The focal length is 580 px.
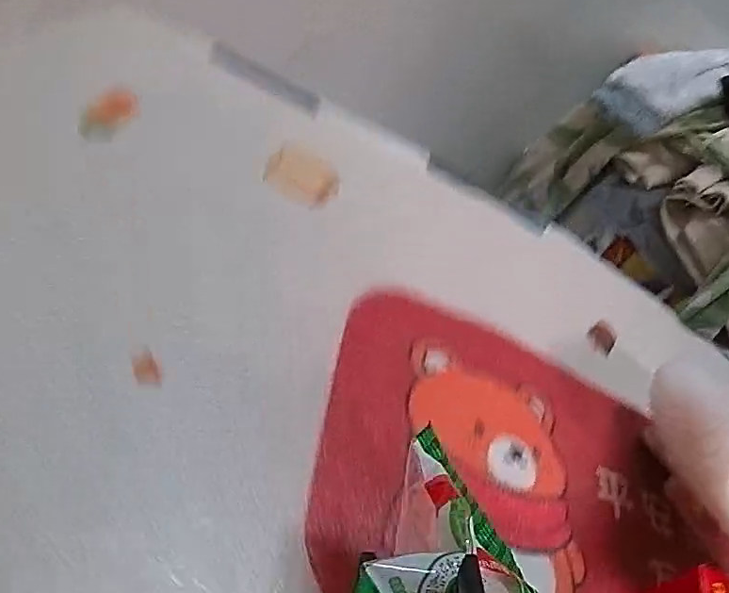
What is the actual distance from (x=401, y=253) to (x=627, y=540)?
0.197 m

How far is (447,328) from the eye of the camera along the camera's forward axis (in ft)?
0.980

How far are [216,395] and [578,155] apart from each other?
942mm

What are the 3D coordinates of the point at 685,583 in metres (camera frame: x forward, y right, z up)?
(0.179, 0.124, -0.106)

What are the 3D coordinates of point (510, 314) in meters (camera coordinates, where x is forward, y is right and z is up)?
(0.337, 0.086, -0.009)

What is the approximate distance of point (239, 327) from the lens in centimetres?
23.5

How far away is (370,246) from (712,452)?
0.662 feet

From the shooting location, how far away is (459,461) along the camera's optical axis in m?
0.239

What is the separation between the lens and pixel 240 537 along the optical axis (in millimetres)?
173

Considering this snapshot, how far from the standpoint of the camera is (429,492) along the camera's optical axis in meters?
0.142

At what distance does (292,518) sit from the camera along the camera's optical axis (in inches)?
7.32

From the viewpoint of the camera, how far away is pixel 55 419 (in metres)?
0.170

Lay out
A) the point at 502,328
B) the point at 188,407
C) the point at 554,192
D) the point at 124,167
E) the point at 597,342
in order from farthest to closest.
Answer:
the point at 554,192 → the point at 597,342 → the point at 502,328 → the point at 124,167 → the point at 188,407

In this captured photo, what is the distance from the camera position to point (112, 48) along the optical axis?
0.340 metres

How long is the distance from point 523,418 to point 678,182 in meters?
0.699

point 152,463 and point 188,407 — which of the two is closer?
point 152,463

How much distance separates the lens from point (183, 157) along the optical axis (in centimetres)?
29.4

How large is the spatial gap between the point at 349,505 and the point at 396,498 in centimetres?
2.1

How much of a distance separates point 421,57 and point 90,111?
80.3 cm

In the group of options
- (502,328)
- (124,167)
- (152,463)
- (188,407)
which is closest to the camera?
(152,463)

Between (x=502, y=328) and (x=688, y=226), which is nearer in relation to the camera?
(x=502, y=328)

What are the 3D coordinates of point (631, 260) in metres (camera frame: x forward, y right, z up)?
(0.848, 0.415, 0.070)

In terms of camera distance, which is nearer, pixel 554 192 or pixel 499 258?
pixel 499 258
